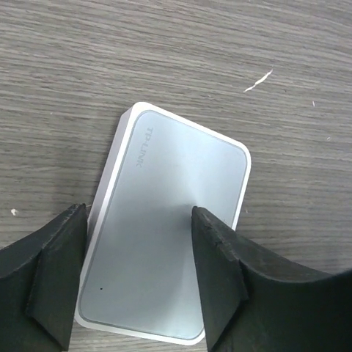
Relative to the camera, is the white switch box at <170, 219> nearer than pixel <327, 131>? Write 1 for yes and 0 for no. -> 1
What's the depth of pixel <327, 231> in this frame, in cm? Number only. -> 21.3
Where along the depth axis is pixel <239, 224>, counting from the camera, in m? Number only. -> 0.190
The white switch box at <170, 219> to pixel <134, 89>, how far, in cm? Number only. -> 7.5
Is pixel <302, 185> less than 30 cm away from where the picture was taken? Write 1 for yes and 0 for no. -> 1
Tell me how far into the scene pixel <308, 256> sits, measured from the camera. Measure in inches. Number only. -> 8.1
